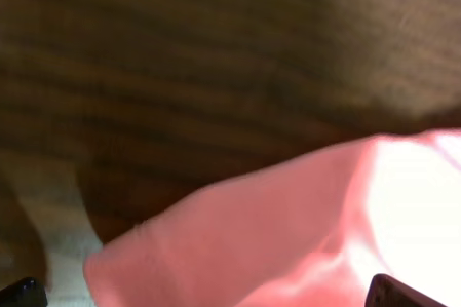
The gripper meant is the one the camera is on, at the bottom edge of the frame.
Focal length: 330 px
What's the left-right separation from the fingertips to the pink cloth seen at (433, 232)? (in cm) right by 9.4
From the tips of the fingers, how far forward along the approach axis is the pink cloth seen at (433, 232)? (in cm) Number only. 3.8
